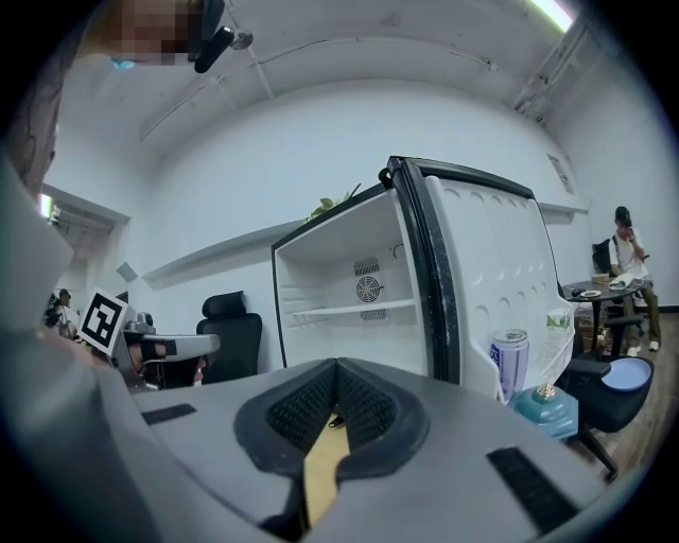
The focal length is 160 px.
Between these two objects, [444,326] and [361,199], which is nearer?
[444,326]

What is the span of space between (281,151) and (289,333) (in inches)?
47.31

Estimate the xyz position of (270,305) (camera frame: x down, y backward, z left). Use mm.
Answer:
(164, -961, 445)

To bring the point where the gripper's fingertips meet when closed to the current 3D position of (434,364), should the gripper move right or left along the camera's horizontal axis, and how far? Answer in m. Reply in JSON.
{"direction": "right", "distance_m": 0.118}

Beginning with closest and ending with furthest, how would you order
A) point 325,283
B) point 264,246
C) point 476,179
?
point 476,179 < point 325,283 < point 264,246

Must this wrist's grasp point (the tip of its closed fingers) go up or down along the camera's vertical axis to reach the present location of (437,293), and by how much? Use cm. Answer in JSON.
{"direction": "up", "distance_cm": 3.8}

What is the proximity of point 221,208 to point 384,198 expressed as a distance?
3.856 ft

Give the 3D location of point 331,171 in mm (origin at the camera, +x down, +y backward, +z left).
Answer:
(-666, -873, 55)

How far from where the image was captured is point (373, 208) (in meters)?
0.285

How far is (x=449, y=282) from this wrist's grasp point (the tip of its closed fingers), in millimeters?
151

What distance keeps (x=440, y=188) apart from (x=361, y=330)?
0.447m

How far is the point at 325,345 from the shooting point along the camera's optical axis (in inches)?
21.38

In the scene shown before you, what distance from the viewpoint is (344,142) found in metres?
0.895

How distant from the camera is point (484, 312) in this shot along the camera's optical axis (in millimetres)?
174

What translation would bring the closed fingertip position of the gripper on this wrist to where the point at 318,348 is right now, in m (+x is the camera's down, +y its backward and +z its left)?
(0.179, -0.412, 0.067)

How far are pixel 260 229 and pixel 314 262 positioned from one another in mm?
536

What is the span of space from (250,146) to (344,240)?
1.301 metres

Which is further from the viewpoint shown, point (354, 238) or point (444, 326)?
point (354, 238)

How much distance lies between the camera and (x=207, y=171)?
97.9 cm

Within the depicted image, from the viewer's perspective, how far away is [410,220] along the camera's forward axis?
0.620 ft

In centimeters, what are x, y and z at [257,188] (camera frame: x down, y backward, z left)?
(-60.3, -90.2, 54.5)

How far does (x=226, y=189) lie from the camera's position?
0.930 meters

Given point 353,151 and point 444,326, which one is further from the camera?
point 353,151

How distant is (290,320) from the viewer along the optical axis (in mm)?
455

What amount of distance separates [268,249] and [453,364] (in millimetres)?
1084

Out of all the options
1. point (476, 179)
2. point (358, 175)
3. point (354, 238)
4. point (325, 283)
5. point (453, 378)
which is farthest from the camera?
point (358, 175)

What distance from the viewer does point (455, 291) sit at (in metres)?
0.163
